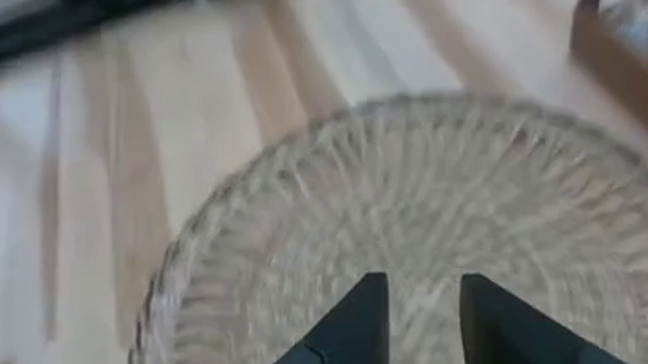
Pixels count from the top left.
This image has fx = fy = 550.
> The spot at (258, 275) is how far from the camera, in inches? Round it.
15 inches
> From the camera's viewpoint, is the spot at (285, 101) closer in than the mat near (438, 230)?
No
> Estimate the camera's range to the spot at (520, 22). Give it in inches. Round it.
19 inches
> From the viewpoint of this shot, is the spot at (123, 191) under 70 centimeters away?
Yes
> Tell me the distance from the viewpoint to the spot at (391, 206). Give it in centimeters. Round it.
39 centimeters
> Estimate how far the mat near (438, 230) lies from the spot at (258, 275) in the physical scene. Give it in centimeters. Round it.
13 centimeters
